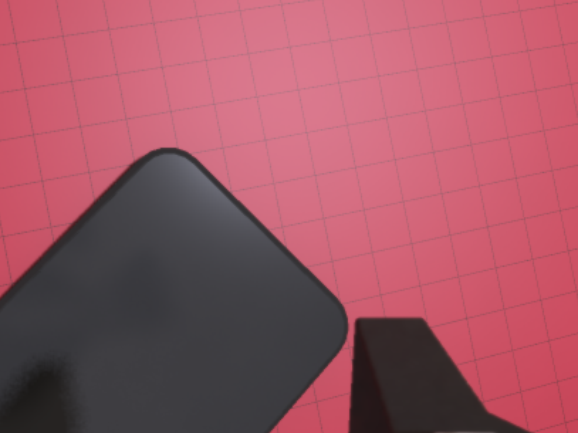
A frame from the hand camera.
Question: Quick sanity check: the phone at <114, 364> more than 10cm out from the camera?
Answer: Yep

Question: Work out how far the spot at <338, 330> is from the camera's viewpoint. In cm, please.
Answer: About 23.5cm from the camera.

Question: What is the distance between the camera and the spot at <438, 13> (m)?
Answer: Depth: 0.254m.

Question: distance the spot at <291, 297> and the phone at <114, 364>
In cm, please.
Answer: Roughly 5.1cm.

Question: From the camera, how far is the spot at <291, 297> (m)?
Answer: About 0.232m from the camera.

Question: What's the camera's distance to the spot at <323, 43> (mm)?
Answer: About 243mm.

